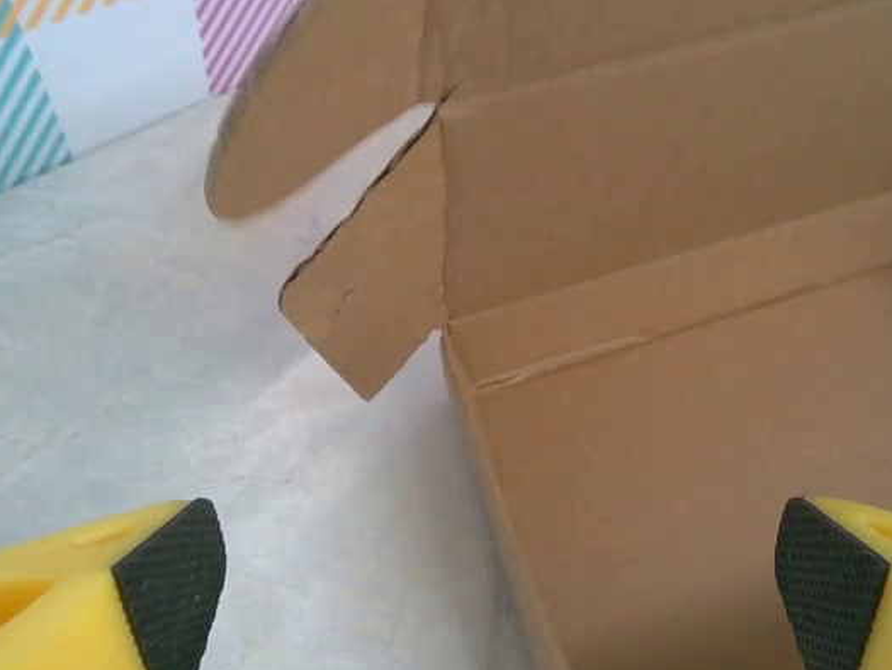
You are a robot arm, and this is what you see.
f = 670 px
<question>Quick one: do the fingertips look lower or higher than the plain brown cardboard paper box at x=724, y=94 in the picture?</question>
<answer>lower</answer>
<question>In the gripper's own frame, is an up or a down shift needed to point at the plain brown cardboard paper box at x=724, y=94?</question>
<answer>up</answer>
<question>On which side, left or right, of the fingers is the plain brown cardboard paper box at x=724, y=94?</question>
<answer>right</answer>
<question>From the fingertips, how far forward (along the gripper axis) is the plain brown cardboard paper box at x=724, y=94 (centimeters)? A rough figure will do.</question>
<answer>13 cm</answer>
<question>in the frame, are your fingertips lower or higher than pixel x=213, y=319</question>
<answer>lower</answer>
